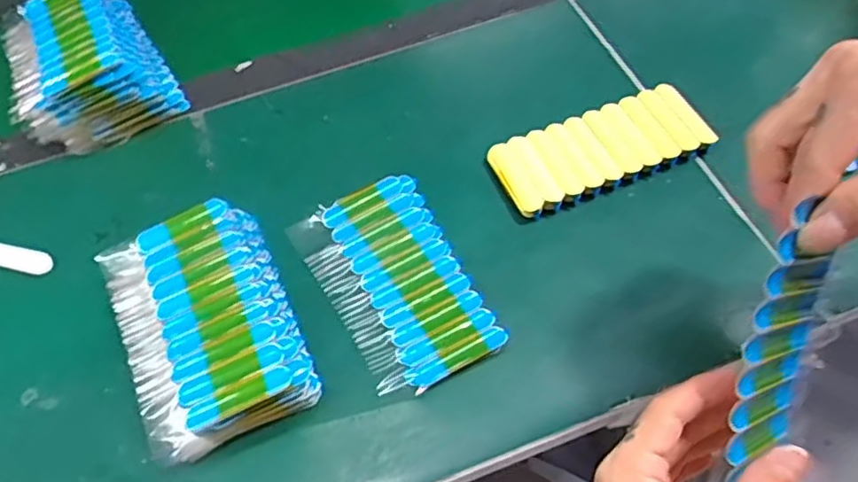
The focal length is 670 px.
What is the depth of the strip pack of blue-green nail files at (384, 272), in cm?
43.8
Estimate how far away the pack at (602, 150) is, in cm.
47.6
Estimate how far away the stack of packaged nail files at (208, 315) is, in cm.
41.3
